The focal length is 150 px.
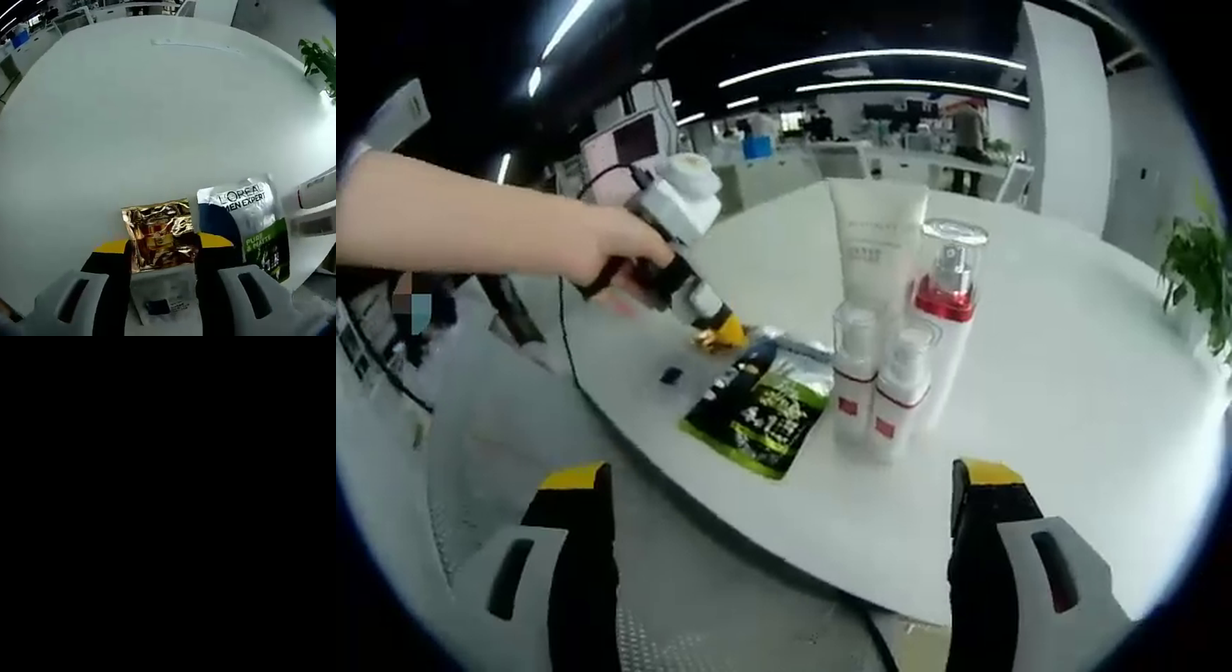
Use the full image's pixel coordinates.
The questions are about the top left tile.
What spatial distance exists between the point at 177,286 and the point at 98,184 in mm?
134

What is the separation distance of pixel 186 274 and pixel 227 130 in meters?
0.180

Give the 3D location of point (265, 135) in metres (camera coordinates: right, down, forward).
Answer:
(0.154, -0.050, 0.191)

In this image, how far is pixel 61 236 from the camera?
0.383ft

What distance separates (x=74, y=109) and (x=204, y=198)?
0.719 feet

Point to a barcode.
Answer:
(159,305)

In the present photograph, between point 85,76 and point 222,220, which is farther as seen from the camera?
point 85,76

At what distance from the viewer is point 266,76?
0.937 feet

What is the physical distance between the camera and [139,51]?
0.855 feet

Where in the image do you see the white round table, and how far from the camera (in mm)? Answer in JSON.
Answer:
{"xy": [144, 119], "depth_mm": 180}

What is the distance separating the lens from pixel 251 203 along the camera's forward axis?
0.481ft

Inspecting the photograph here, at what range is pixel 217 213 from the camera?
0.138 m

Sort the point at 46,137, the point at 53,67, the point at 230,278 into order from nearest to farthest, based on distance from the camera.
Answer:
1. the point at 230,278
2. the point at 46,137
3. the point at 53,67

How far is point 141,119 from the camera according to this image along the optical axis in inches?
7.06

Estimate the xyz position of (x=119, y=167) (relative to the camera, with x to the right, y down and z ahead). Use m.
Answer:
(-0.052, 0.000, 0.153)

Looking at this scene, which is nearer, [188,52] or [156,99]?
[156,99]

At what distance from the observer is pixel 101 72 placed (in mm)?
221

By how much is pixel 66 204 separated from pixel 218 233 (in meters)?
0.164

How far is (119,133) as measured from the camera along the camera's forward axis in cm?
16.9

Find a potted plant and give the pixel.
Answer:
(326,66)

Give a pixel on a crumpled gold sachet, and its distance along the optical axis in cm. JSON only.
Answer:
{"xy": [158, 234], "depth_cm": 11.5}
